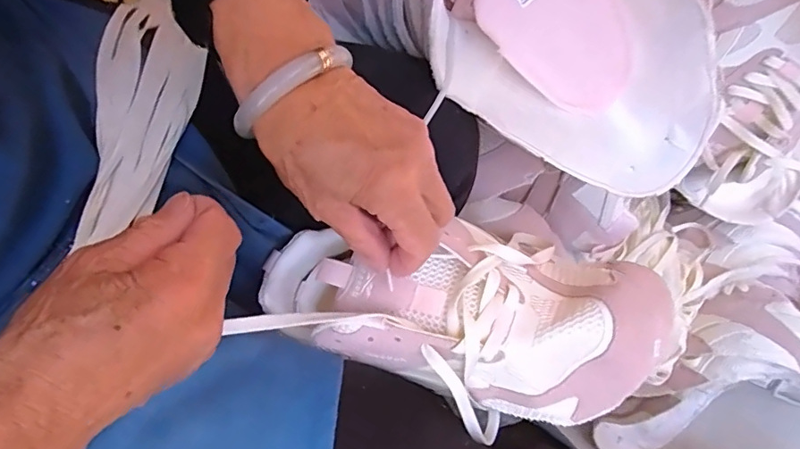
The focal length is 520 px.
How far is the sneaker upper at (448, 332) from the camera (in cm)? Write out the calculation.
Edges: (262, 276), (656, 371)
Physical size ≈ 25.1 cm
Size in the image = sqrt((656 - 262)^2 + (371 - 276)^2) = 405 px
Distance from the camera = focal length * physical size / size in the image = 520 * 25.1 / 405 = 32.2 cm
